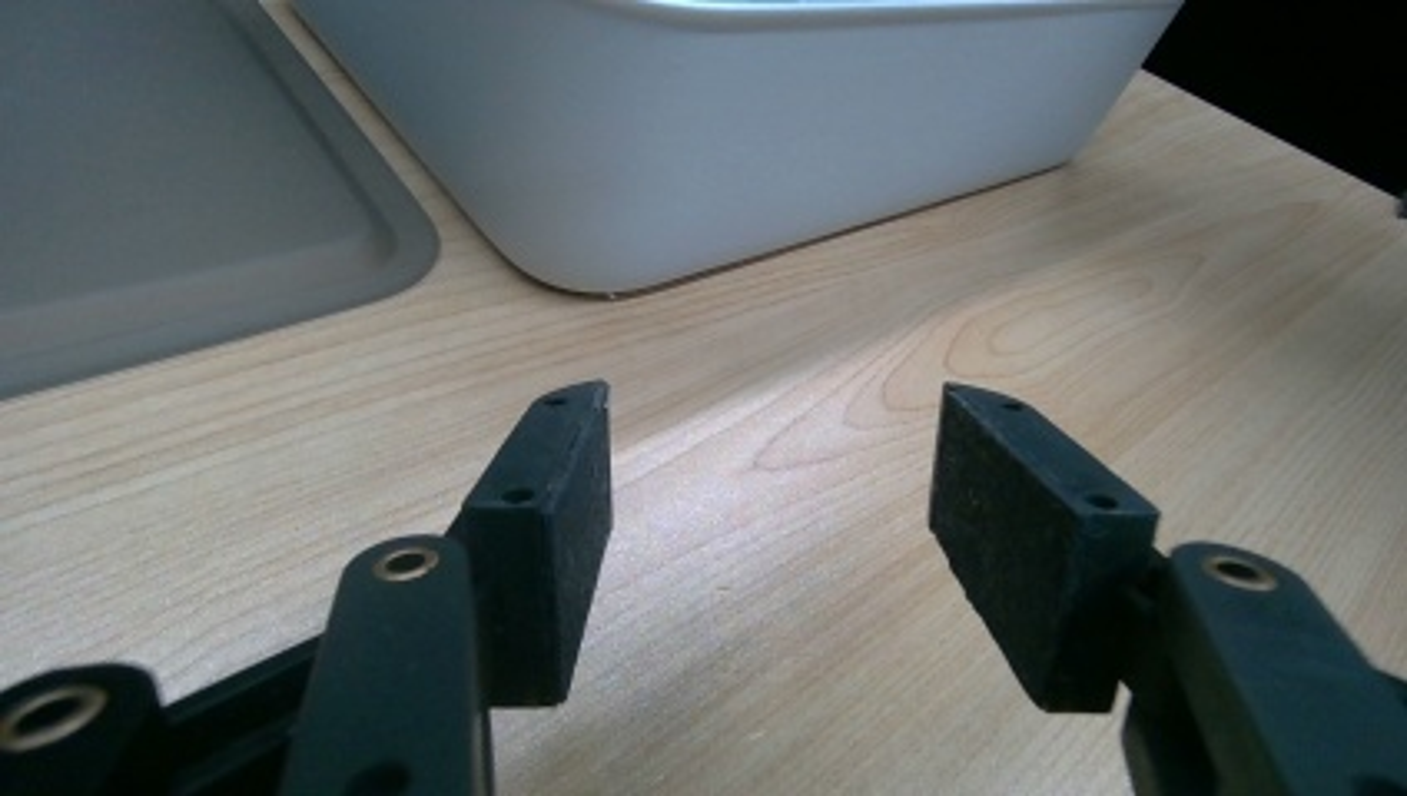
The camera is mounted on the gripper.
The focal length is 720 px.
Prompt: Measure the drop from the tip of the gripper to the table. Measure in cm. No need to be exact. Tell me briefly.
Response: The fingertips are 4 centimeters off the table.

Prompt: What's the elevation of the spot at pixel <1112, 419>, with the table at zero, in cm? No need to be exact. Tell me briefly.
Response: Measured up from the table, the spot at pixel <1112, 419> is at 0 centimeters.

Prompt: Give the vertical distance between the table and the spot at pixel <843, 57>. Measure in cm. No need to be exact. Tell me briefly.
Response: Measured up from the table, the spot at pixel <843, 57> is at 6 centimeters.

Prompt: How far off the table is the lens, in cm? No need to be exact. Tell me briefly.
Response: The lens's height over the table is 13 centimeters.

